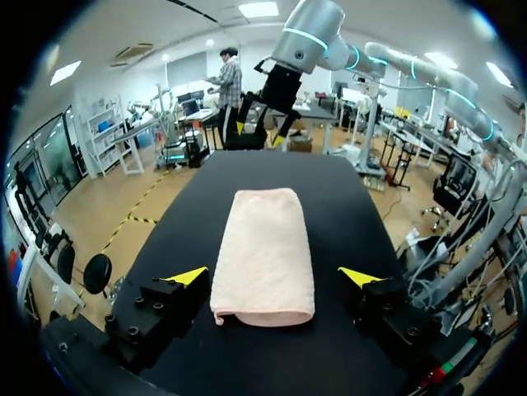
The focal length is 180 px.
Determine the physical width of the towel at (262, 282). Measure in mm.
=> 185
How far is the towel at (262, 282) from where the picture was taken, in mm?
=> 290
